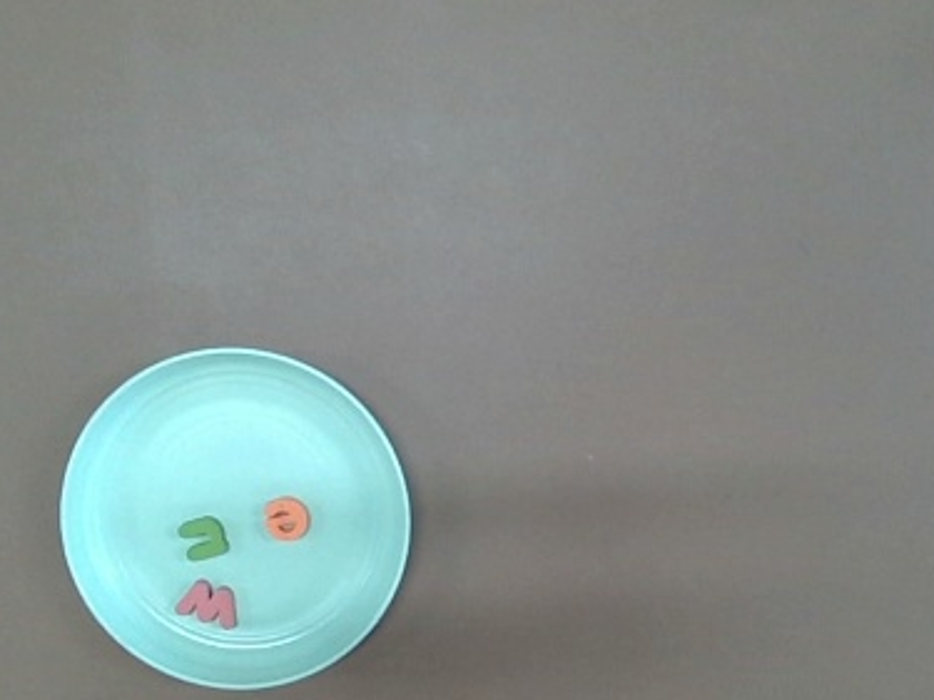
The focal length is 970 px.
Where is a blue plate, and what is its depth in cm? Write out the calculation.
Location: (232, 501)
Endpoints: (61, 519), (409, 519)
Size in the image = 409 − 61 = 348 px
Actual size ≈ 19.9 cm
Depth = focal length × actual size / size in the image = 970 × 19.9 / 348 = 55.5 cm
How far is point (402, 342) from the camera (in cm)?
55.4
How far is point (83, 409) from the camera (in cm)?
56.2
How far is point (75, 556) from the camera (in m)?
0.550
